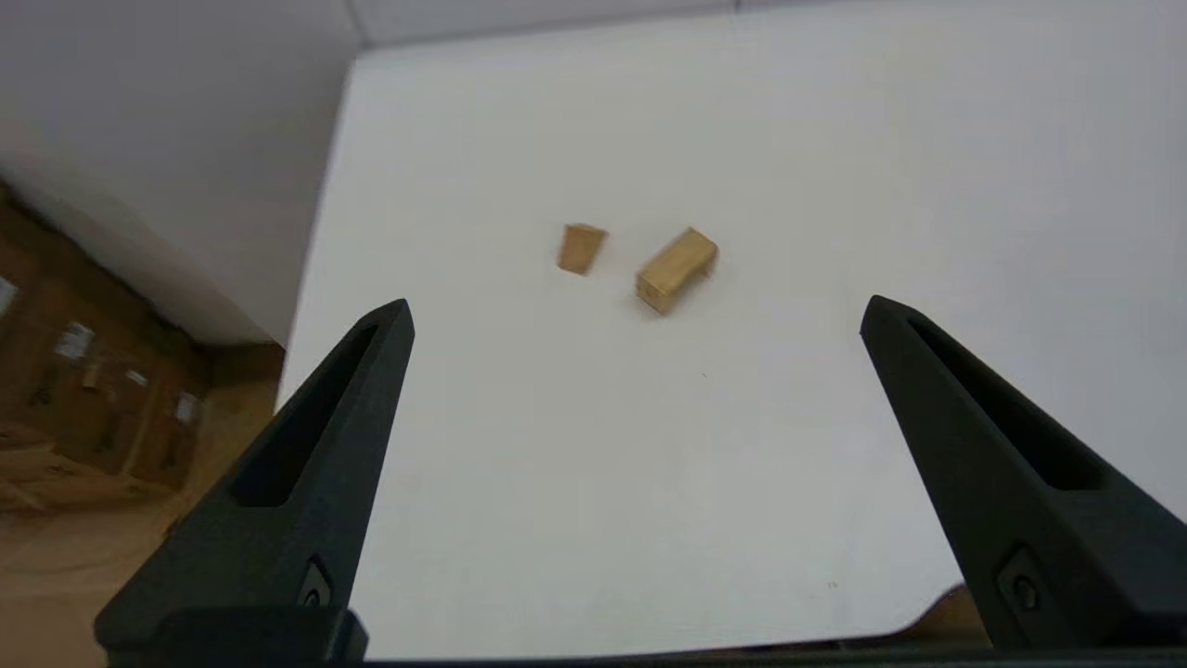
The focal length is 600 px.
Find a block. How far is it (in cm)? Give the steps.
Position in the image: (686, 261)
Endpoints: (643, 301), (708, 239)
Size in pixels = √((708 - 643)² + (301 - 239)²) = 90 px
Real size ≈ 6.6 cm
Distance = focal length · real size / size in pixels = 600 · 6.6 / 90 = 44.0 cm
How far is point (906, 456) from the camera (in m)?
0.387
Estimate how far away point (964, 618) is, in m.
0.339
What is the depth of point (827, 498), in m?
0.377
